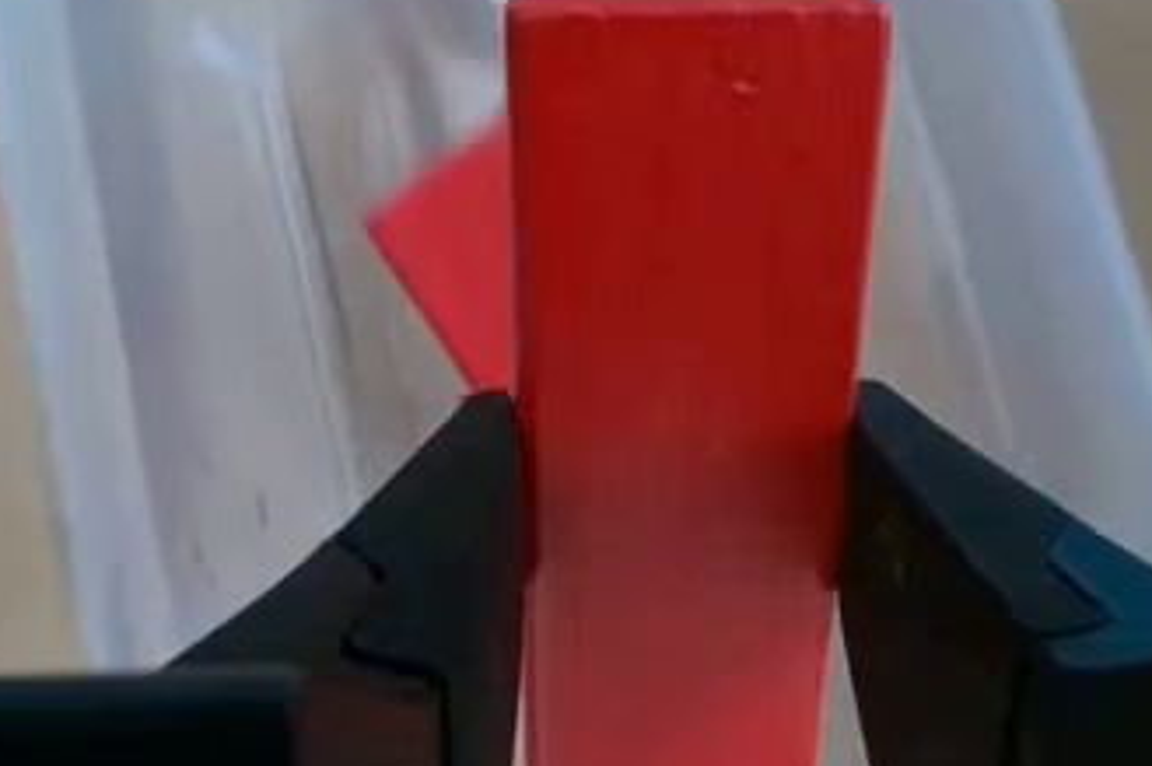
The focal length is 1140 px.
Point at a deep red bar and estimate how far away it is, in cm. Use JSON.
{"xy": [695, 106], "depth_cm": 8.3}
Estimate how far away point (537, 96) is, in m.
0.083
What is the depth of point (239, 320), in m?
0.218
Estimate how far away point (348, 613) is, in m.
0.065
